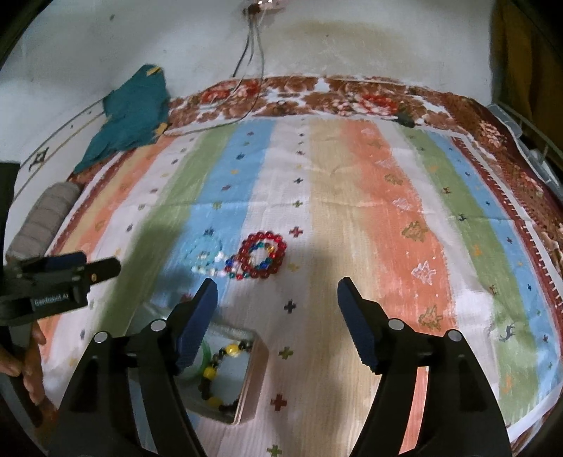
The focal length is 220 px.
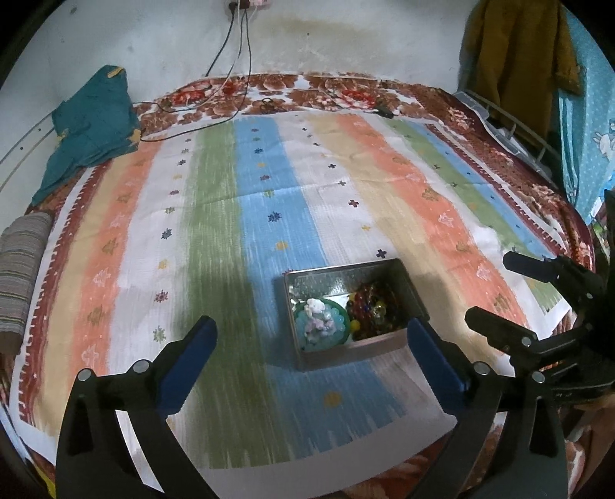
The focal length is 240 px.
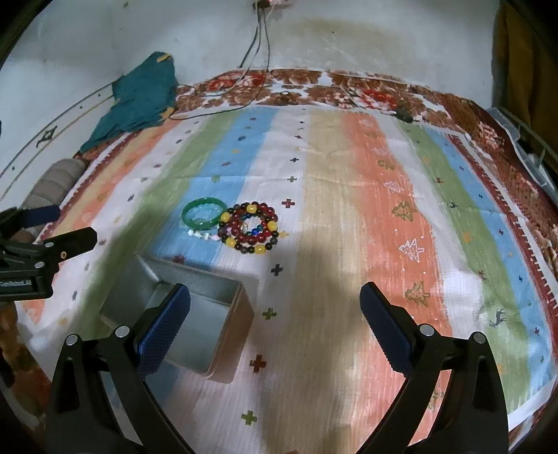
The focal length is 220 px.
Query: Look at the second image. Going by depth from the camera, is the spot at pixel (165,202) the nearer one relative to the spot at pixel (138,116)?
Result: Yes.
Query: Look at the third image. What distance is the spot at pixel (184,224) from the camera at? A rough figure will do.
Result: 31 cm.
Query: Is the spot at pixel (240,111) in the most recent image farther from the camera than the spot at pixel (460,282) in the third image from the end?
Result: Yes.
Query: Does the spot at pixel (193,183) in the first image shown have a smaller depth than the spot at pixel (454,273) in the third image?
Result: No.
